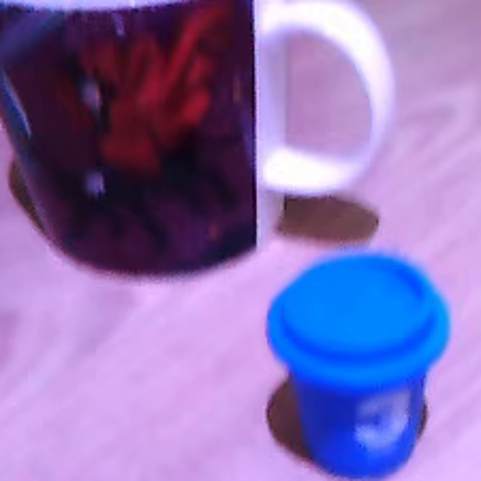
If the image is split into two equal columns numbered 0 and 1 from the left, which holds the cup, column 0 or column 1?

column 1

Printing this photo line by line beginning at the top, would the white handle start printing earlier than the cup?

yes

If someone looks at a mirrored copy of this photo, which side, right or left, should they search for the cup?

left

